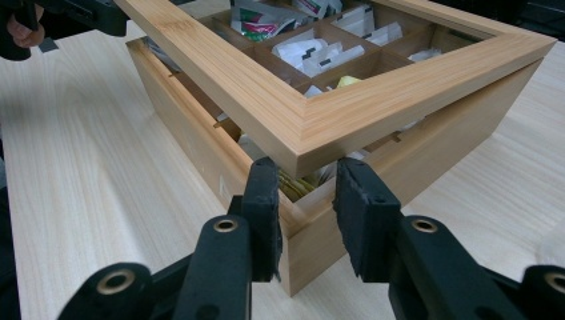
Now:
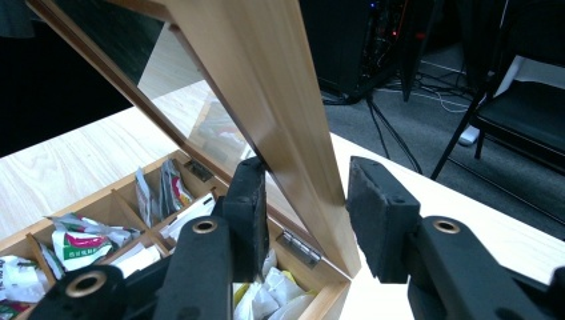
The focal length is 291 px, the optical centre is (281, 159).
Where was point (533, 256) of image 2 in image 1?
out of view
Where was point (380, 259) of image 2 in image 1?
on the gripper
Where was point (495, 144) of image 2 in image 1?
out of view
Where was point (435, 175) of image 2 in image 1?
hidden
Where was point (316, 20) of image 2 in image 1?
out of view
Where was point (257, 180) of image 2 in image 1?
on the gripper
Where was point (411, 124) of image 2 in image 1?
hidden
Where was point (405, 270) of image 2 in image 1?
on the gripper
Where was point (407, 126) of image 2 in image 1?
hidden
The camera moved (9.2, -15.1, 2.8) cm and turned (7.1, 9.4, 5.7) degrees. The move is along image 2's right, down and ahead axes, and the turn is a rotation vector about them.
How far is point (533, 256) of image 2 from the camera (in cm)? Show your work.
Same point in image 1: out of view, so can't triangulate
Depth: about 31.1 cm
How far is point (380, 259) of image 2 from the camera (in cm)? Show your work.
Same point in image 1: it moves with the camera, so can't triangulate
Depth: about 7.7 cm
